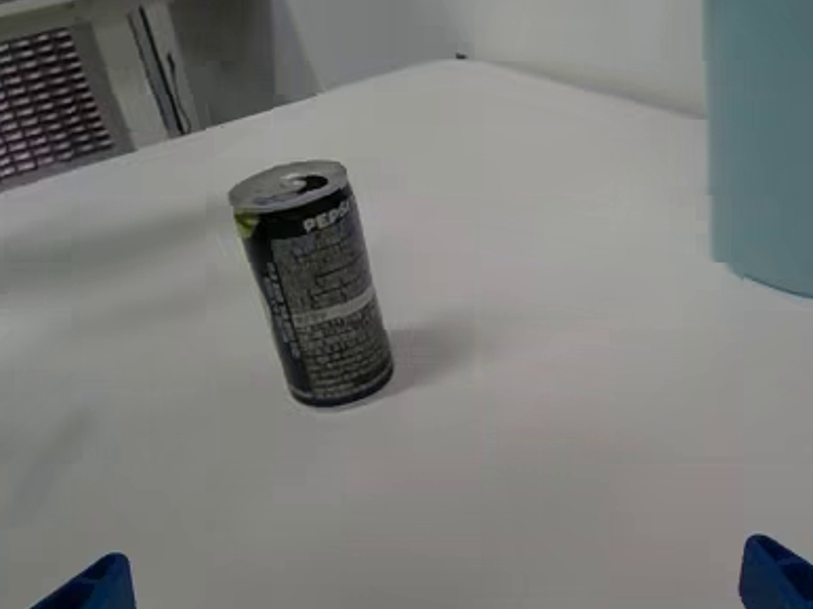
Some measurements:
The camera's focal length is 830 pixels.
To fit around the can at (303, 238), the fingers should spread 4.8 centimeters.
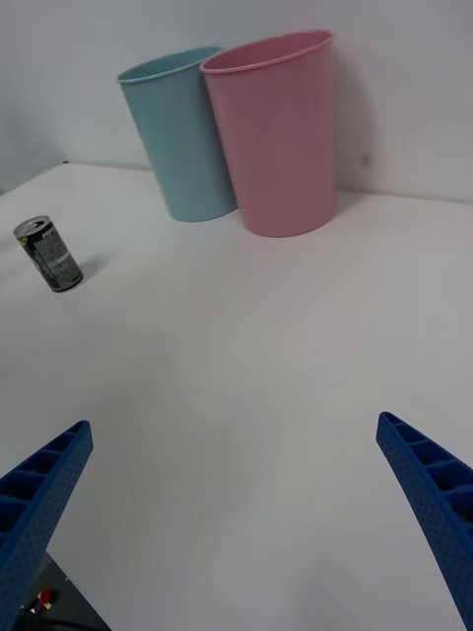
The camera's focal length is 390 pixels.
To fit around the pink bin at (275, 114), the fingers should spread 14.4 centimeters.
